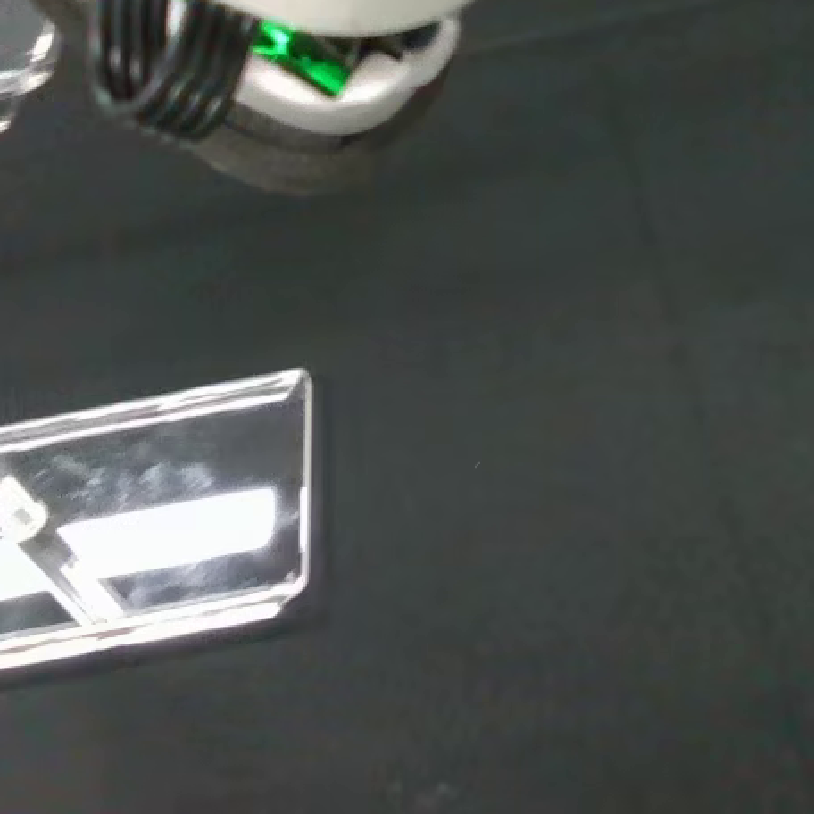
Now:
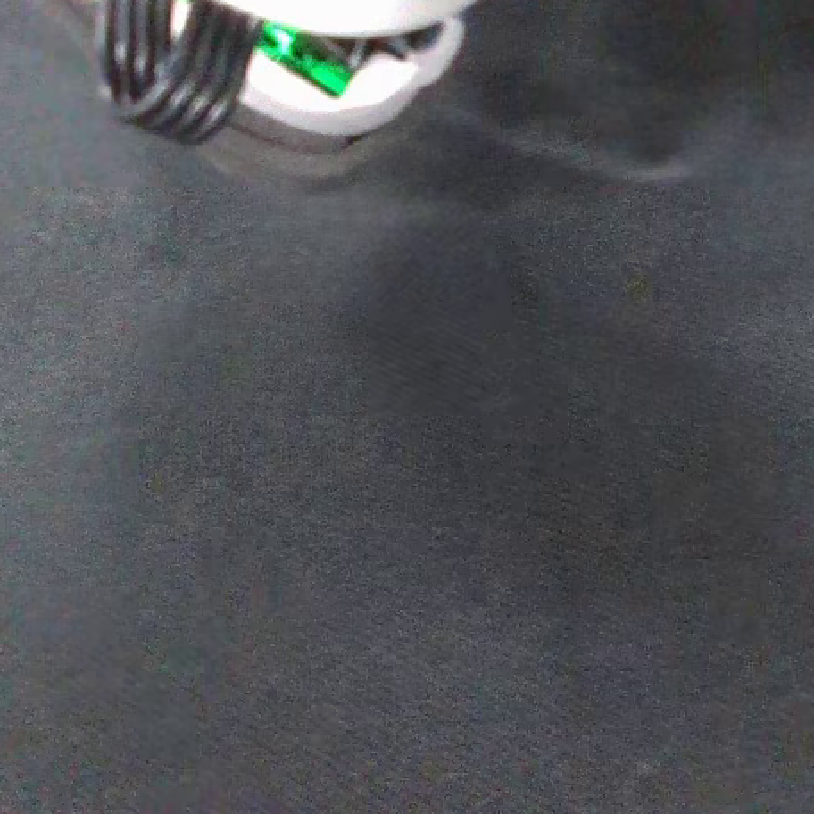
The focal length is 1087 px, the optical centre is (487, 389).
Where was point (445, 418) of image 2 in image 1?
[705, 548]
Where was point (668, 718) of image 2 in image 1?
[806, 647]
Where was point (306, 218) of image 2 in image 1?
[632, 472]
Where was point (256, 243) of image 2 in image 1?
[613, 483]
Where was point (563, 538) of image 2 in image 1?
[759, 589]
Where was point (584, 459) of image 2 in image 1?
[763, 561]
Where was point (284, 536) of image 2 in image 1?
[650, 593]
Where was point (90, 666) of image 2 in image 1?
[585, 642]
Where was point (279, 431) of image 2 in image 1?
[639, 555]
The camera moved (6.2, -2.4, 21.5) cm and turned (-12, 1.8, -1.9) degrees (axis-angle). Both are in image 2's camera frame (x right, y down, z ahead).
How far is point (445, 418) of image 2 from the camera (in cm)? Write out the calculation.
Same point in image 1: (705, 548)
Lens distortion: small
With the camera's turn undone = (705, 548) rotated by (12, -1.8, 1.9) degrees = (666, 325)
Shift in x = 666 - 445 = 221 px
Pixels from centre = 666 - 487 = 179 px
Depth = (focal length · move right - pixels from centre · move ahead) / shift = (1087 · 6.2 - 179 · 21.5) / 221 = (6739.4 - 3848.5) / 221 = 2890.9 / 221 = 13.1 cm
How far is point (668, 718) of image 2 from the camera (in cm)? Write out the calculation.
Same point in image 1: (806, 647)
Lens distortion: small
With the camera's turn undone = (806, 647) rotated by (12, -1.8, 1.9) degrees = (756, 423)
Shift in y = 423 - 718 = -295 px
Pixels from centre = 423 - 389 = 34 px
Depth = (focal length · move down - pixels from centre · move ahead) / shift = (1087 · (-2.4) - 34 · 21.5) / (-295) = (-2608.8 - 731) / (-295) = -3339.8 / (-295) = 11.3 cm
